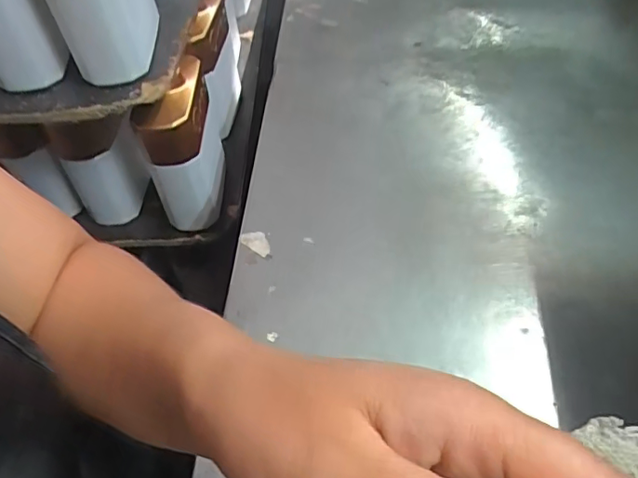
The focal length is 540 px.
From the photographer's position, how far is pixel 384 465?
129 millimetres

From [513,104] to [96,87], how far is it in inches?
12.65

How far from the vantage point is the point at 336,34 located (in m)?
0.47

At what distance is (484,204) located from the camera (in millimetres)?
392

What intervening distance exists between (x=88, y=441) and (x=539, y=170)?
355 millimetres

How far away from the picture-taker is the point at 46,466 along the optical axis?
22.6 cm

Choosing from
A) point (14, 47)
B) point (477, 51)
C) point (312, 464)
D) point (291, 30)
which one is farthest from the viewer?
point (291, 30)

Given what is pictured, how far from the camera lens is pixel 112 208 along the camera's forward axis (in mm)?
547

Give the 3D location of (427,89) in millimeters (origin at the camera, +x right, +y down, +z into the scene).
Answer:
(89, -122, 444)

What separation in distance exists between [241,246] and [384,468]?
26.8cm

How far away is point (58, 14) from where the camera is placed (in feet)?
1.23

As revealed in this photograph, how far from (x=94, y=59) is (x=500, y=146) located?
30.7cm

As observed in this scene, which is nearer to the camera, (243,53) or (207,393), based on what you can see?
(207,393)

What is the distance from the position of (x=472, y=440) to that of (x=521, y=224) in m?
0.27

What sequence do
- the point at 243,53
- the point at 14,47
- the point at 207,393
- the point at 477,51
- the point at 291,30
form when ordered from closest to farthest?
the point at 207,393 < the point at 14,47 < the point at 477,51 < the point at 291,30 < the point at 243,53

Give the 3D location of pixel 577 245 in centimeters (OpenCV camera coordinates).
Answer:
(17.6, 0.4, 36.9)

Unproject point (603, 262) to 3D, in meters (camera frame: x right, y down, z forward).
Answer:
(0.193, 0.016, 0.368)

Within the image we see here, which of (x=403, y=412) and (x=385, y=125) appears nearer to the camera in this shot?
(x=403, y=412)

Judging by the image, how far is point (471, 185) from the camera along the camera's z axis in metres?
0.40

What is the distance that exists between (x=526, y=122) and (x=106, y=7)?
315 mm

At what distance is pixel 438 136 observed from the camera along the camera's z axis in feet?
1.39

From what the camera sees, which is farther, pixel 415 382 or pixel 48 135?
pixel 48 135

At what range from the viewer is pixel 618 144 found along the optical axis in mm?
404
